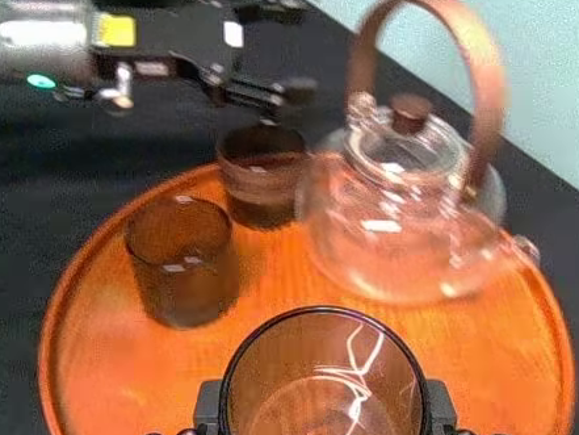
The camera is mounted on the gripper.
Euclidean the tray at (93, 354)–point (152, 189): 17 cm
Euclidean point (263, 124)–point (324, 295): 15 cm
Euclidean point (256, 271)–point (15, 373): 17 cm
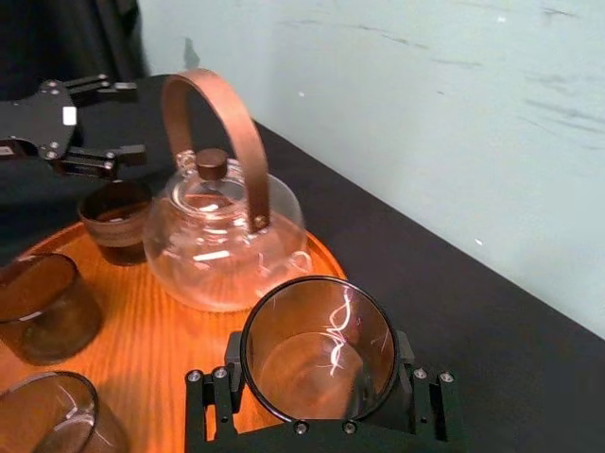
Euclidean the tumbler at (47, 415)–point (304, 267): 19 cm
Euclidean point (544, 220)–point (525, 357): 12 cm
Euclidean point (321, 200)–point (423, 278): 16 cm
